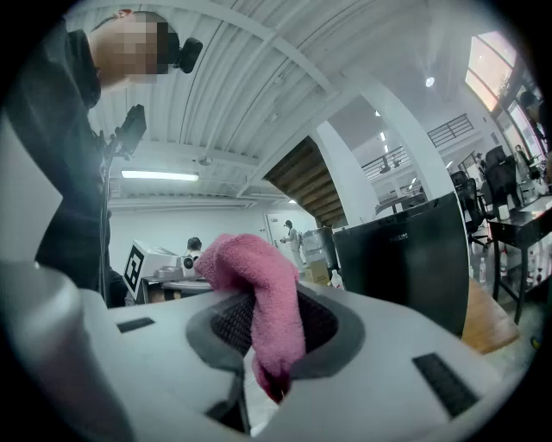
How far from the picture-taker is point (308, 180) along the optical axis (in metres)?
2.763

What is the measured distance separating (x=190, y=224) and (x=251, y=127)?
247.8 cm

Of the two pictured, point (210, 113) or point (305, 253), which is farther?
point (305, 253)

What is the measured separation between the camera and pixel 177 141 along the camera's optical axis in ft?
4.884

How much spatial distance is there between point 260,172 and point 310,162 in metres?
1.027

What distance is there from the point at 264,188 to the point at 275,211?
1.328 m

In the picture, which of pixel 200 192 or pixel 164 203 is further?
pixel 200 192

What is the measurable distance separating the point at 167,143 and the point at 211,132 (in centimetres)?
77.1

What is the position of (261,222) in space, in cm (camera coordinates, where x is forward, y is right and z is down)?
(412.0, -41.5, 12.4)

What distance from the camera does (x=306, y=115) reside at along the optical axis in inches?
58.00

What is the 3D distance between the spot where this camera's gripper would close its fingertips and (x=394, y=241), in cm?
42.6

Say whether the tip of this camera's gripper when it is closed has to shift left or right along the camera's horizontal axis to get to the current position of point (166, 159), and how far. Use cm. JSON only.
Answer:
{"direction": "left", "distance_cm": 166.0}

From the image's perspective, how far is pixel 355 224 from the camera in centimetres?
138.9

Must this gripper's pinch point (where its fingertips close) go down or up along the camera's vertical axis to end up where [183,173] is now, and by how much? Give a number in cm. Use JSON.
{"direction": "up", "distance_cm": 76.1}

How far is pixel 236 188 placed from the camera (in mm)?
3190

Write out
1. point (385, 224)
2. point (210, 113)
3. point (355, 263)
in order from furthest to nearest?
1. point (210, 113)
2. point (355, 263)
3. point (385, 224)

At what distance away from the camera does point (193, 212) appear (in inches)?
113.83

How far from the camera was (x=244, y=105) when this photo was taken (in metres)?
1.338

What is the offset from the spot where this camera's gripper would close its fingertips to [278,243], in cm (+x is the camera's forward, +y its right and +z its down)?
(414.6, 11.8, 76.1)

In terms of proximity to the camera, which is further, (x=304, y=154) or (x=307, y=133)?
(x=304, y=154)

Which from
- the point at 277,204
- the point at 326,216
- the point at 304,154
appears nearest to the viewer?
the point at 304,154

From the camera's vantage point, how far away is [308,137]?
1.999 metres

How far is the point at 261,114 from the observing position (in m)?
1.528

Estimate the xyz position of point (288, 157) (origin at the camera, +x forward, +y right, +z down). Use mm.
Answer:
(2366, 264, -1171)

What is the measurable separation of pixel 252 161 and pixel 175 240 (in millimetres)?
2364

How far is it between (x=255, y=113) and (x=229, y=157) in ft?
2.797

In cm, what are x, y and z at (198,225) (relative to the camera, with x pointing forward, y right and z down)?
(288.8, -183.5, 17.8)
